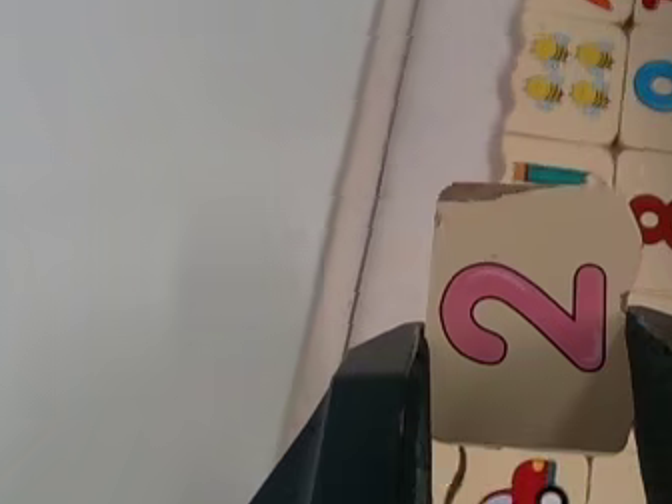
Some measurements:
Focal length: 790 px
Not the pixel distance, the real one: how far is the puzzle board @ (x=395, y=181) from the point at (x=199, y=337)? Approximately 5.8 centimeters.
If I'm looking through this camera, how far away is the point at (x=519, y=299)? Approximately 9.7 centimeters.
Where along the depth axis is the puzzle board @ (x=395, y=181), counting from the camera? Approximately 19.0 centimeters.
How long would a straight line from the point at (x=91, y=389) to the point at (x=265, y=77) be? Approximately 8.6 centimeters.
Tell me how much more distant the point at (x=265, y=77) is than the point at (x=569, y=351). Approximately 11.2 centimeters.
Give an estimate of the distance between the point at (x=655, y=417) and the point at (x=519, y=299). Approximately 2.2 centimeters.
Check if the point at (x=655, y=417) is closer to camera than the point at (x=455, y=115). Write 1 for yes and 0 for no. 1
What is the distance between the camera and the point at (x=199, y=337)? Approximately 18.5 centimeters.
